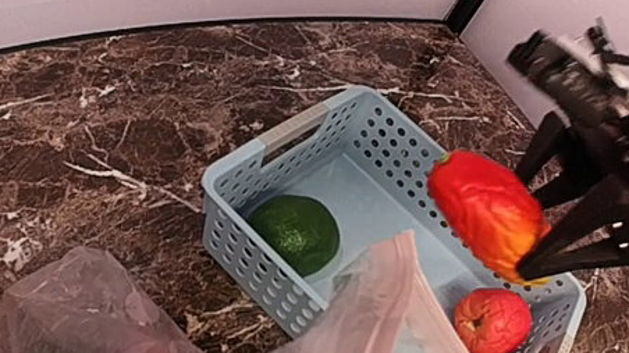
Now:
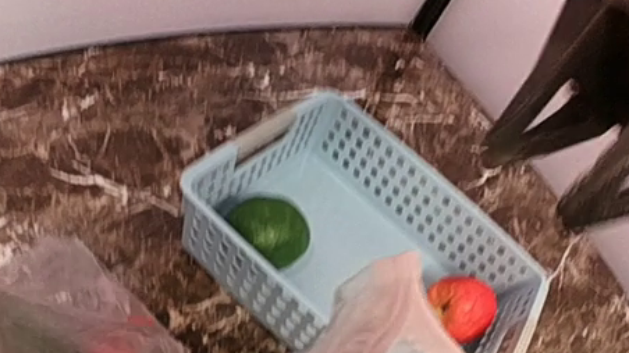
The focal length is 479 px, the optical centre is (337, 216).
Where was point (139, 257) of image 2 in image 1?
[157, 256]
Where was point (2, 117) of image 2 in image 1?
[16, 103]
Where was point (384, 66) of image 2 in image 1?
[418, 61]
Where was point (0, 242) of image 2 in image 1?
[10, 236]
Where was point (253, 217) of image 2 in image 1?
[280, 218]
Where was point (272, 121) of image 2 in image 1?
[301, 116]
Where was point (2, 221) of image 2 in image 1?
[12, 214]
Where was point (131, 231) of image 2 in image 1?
[149, 228]
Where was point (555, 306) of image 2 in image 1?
[588, 319]
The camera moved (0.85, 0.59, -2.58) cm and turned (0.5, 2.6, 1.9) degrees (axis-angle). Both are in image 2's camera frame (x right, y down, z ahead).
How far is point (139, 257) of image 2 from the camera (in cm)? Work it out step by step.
Same point in image 1: (157, 256)
Lens distortion: too large to triangulate
Depth ≈ 37.6 cm
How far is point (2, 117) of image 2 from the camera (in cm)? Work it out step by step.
Same point in image 1: (16, 103)
Lens distortion: too large to triangulate
Depth ≈ 38.8 cm
